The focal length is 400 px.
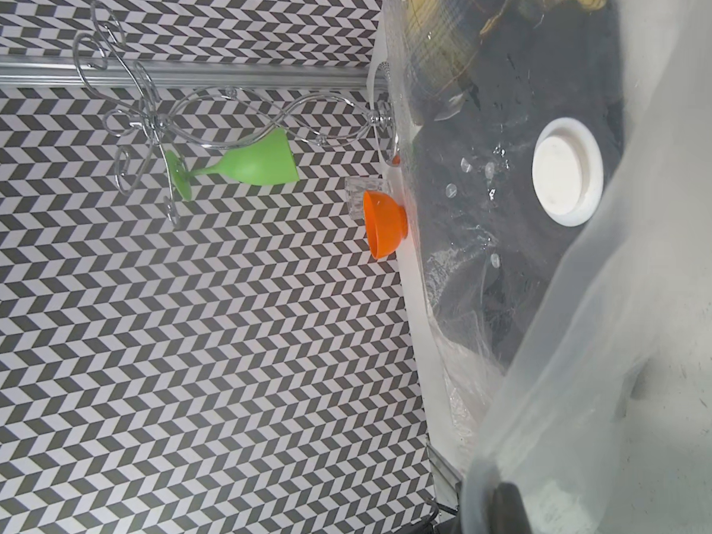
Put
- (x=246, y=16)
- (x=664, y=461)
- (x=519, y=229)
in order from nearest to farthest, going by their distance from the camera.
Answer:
1. (x=664, y=461)
2. (x=519, y=229)
3. (x=246, y=16)

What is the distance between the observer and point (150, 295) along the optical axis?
758mm

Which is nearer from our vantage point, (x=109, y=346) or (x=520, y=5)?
(x=520, y=5)

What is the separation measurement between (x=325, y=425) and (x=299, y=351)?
5.52 inches

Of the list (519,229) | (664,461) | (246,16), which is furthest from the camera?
(246,16)

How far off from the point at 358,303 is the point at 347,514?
1.237ft

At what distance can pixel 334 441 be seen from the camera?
2.622ft

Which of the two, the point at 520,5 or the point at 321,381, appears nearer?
the point at 520,5

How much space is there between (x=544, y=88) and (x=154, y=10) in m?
0.65

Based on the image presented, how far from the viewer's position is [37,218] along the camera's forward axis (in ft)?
2.43

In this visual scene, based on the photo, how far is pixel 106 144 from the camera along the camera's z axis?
760 mm

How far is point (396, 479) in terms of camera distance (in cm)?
83.2

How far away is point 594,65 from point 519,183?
0.253ft

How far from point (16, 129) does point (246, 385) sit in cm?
50.8

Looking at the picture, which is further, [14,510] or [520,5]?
[14,510]

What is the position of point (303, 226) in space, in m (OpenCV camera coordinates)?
(-0.090, -0.074, 0.806)

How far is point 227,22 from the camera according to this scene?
68.4cm

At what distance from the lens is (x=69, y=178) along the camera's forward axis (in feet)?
2.46

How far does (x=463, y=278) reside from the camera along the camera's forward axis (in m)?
0.31

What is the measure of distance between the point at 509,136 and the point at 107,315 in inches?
28.20

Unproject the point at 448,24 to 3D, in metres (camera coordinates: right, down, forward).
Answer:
(0.063, -0.152, 0.258)

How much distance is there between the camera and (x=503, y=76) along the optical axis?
226mm

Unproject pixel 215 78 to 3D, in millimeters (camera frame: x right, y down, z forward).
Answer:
(-237, -315, 778)
